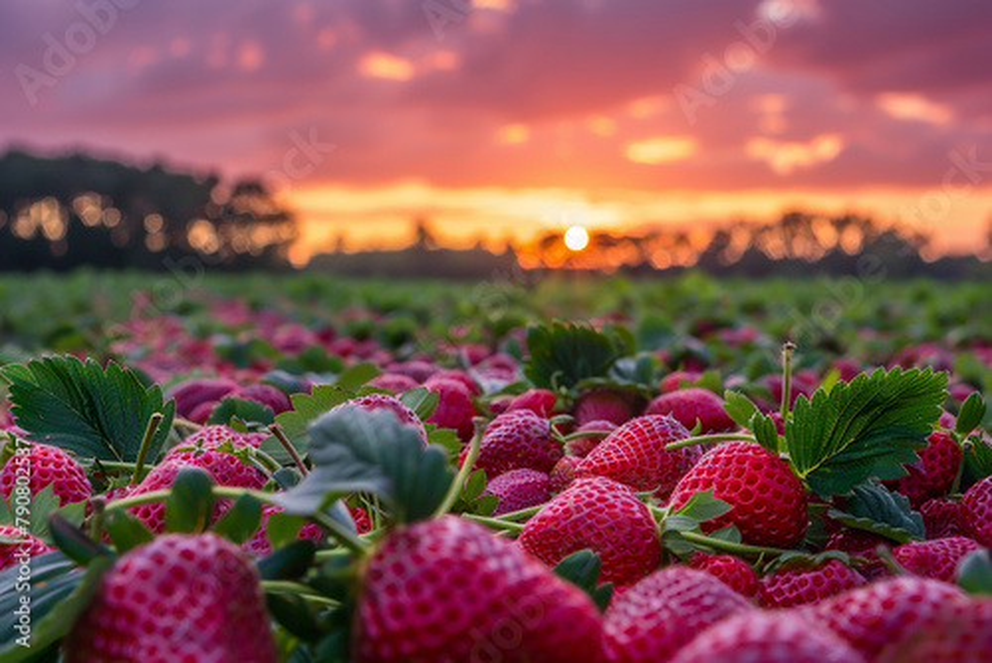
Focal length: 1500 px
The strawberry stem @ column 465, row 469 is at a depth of 333 millimeters.
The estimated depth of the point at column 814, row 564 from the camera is 377 millimeters.
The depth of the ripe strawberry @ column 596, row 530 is 376 millimeters.
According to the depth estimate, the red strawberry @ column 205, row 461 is 401 millimeters from the camera.
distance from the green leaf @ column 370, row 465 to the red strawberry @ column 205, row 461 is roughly 106 millimeters
